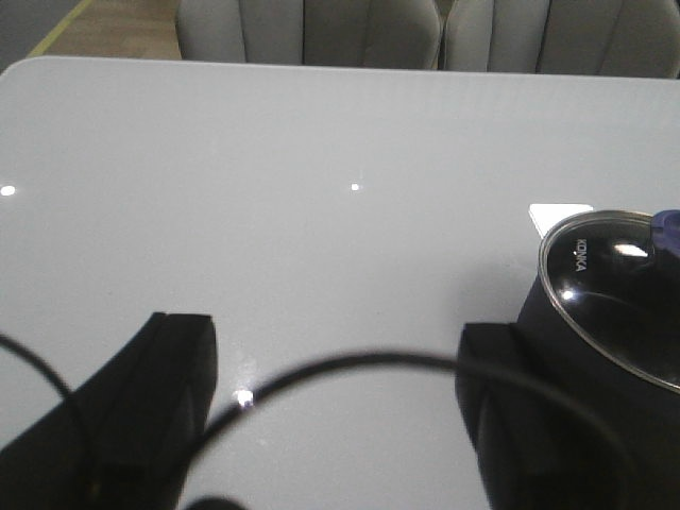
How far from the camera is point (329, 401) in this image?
15.36 inches

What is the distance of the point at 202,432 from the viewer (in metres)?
0.11

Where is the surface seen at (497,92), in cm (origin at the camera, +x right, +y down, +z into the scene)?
(23.4, -20.8, 78.3)

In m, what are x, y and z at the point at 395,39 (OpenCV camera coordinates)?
(0.103, -0.362, 0.985)

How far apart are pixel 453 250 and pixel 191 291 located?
0.826ft

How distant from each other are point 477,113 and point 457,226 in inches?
9.97

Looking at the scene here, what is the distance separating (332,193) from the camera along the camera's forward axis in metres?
0.58

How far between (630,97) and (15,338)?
841mm

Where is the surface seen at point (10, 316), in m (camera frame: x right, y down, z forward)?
(-0.267, 0.067, 0.428)

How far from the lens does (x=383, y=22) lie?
3.234ft

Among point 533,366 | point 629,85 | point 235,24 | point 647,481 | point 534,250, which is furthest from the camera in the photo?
point 235,24

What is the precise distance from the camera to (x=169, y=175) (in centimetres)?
57.9

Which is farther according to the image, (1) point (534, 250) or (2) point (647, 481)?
(1) point (534, 250)

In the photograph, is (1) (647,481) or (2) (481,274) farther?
(2) (481,274)

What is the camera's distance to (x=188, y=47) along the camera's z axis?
2.943 feet

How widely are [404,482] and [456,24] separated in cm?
83.7

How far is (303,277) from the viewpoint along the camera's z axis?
481 millimetres

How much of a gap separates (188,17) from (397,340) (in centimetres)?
69.6

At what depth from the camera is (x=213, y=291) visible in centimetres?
46.1

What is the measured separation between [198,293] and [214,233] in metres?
0.08

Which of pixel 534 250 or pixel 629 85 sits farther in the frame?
pixel 629 85

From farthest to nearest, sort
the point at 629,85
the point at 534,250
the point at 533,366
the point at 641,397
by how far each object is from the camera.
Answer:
the point at 629,85, the point at 534,250, the point at 641,397, the point at 533,366

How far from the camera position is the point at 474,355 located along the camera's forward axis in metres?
0.10
